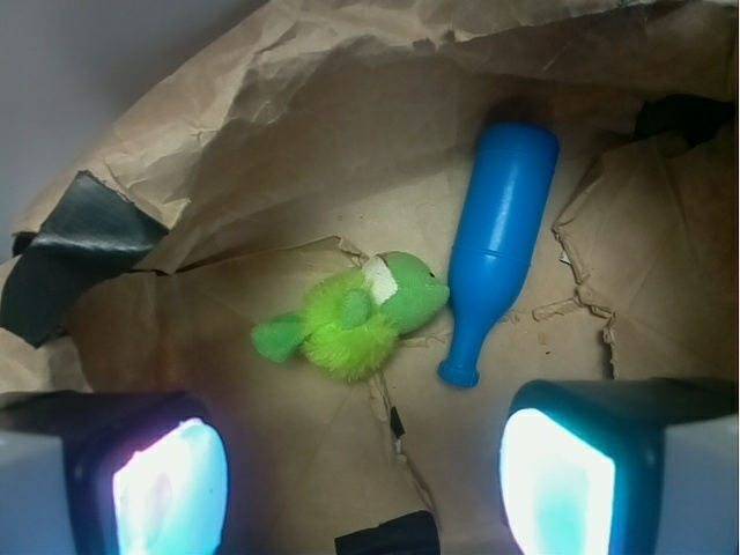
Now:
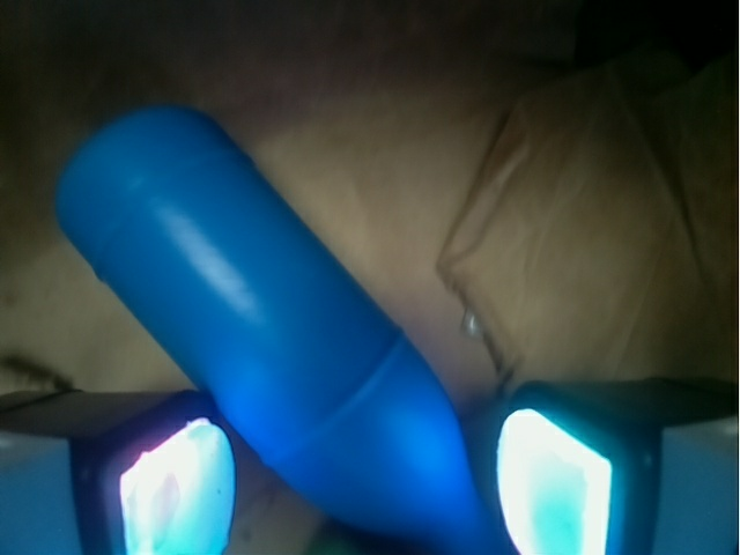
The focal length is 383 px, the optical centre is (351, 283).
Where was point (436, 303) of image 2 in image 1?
[548, 245]
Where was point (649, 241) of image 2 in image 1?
[662, 228]
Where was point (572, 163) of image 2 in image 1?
[626, 186]
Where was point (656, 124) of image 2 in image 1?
[672, 171]
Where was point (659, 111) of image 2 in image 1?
[674, 165]
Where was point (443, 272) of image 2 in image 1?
[554, 231]
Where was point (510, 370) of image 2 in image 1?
[582, 280]
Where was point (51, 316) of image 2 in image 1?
[364, 227]
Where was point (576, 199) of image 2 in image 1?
[626, 203]
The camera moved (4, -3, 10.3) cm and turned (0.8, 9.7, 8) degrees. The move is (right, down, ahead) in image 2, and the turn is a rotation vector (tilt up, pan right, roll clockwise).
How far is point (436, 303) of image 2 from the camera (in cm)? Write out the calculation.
Same point in image 1: (548, 245)
Lens distortion: small
Corrected for the turn = (548, 245) rotated by (-0.8, -9.7, -8) degrees = (466, 232)
Shift in y = 232 − 303 = -71 px
Pixels from centre = 232 − 283 = -51 px
Depth = (focal length × move down − pixels from centre × move ahead) ÷ shift = (383 × (-3) − (-51) × 10.3) ÷ (-71) = (-1149 − (-525.3)) ÷ (-71) = -623.7 ÷ (-71) = 8.8 cm
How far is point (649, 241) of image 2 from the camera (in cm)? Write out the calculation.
Same point in image 1: (662, 228)
Lens distortion: too large to triangulate
Estimated depth ≈ 8.4 cm
